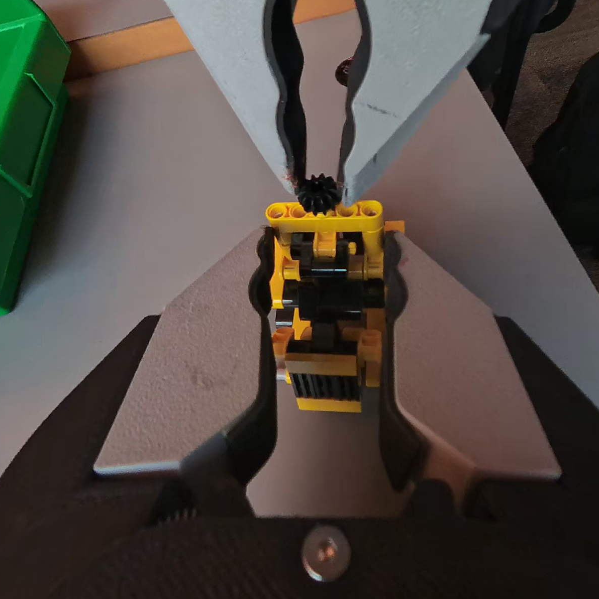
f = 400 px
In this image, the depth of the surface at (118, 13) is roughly 30.5 cm.
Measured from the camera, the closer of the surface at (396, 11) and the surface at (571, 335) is the surface at (396, 11).
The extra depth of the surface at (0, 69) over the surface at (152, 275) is 7.2 cm.
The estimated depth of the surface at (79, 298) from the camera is 22.2 cm.
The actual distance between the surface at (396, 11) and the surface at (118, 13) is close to 32.7 cm.
